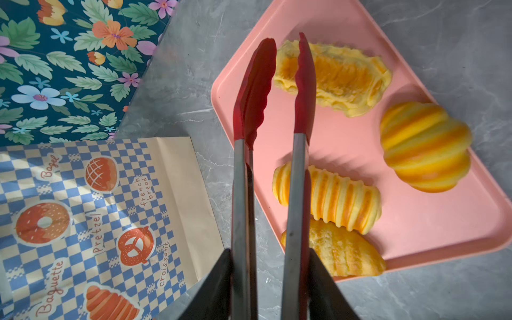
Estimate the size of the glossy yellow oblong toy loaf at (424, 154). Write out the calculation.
Actual size ≈ 8.0 cm
Edges: (422, 190), (427, 103)
Apparent size = sqrt((427 - 422)^2 + (190 - 103)^2) = 87 px
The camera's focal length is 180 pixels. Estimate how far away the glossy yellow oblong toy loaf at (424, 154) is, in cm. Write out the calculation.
Distance = focal length * actual size / apparent size = 180 * 8.0 / 87 = 16.6 cm
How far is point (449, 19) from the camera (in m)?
0.18
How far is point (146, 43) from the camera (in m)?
0.48
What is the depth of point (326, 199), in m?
0.23
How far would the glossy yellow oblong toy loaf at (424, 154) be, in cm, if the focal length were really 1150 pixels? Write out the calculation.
Distance = focal length * actual size / apparent size = 1150 * 8.0 / 87 = 105.7 cm
